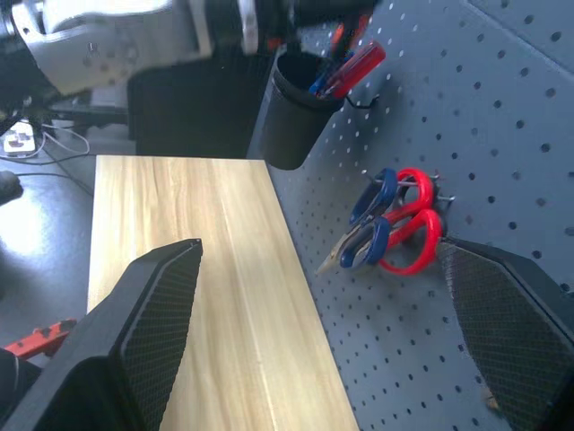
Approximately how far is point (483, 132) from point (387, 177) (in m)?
0.07

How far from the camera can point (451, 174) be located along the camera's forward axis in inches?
10.80

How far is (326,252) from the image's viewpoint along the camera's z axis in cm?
46.9

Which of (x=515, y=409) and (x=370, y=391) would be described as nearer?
(x=515, y=409)

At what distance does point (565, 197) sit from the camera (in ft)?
0.66

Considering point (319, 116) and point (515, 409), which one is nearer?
point (515, 409)

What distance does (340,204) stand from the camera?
1.417 feet

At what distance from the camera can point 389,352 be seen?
348 mm

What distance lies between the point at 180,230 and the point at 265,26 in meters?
0.33

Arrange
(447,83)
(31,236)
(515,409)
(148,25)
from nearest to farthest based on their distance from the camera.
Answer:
(515,409), (148,25), (447,83), (31,236)

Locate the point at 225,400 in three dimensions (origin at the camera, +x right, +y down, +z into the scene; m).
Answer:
(-0.062, 0.202, 0.383)

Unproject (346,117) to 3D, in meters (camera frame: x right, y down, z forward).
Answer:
(0.076, -0.115, 0.414)

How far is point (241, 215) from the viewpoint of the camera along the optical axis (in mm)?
574

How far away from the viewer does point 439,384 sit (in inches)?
11.46

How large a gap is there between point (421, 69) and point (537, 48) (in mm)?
99

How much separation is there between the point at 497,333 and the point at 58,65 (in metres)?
0.29

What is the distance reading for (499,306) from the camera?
0.08 meters

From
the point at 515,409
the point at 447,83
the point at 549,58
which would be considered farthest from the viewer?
the point at 447,83

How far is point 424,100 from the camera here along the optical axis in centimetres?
29.9

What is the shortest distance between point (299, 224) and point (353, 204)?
6.17 inches

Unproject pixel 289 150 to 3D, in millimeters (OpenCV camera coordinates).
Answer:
(8, -72, 396)

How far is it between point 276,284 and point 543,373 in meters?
0.45
